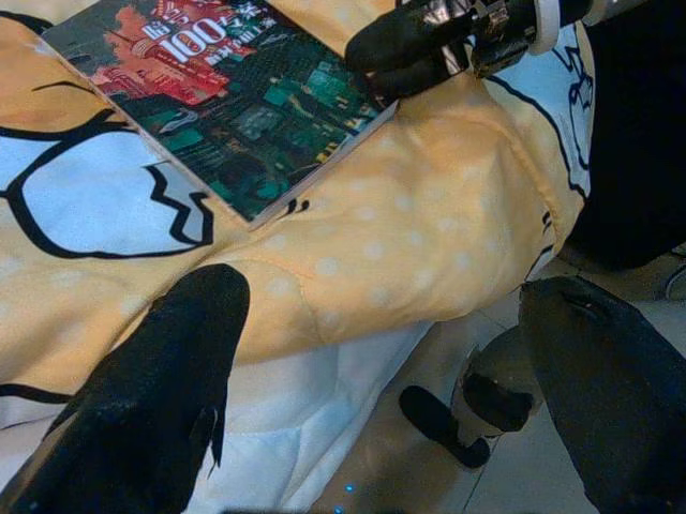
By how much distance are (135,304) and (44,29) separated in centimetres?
21.2

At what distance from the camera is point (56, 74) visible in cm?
26.3

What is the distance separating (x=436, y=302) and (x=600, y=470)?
0.560ft

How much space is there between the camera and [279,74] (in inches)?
11.43

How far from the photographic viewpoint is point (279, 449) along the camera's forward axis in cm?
24.3

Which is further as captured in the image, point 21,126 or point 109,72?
point 109,72

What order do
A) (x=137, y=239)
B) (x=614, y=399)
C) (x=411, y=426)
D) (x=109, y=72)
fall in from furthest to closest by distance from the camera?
1. (x=411, y=426)
2. (x=109, y=72)
3. (x=137, y=239)
4. (x=614, y=399)

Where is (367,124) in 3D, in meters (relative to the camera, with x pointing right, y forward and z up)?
(0.015, 0.283, 0.088)

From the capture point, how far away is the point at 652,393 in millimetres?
63

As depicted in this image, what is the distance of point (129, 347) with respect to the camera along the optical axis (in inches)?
2.66

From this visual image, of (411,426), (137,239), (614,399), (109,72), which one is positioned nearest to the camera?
(614,399)

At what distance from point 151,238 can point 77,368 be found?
0.228 feet

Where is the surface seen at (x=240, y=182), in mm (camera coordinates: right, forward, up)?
(-59, 249, 44)

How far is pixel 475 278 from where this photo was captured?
25.7cm

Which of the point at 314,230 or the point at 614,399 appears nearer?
the point at 614,399

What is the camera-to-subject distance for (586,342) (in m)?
0.077

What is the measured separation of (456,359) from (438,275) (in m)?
0.674

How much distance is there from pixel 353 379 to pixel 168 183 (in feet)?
0.522

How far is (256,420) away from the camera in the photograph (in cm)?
23.3

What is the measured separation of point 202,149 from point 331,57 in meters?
0.119

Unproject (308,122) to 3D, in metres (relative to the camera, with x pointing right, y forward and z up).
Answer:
(-0.023, 0.277, 0.087)

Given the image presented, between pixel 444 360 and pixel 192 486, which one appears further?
pixel 444 360

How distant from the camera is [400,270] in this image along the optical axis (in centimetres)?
23.8
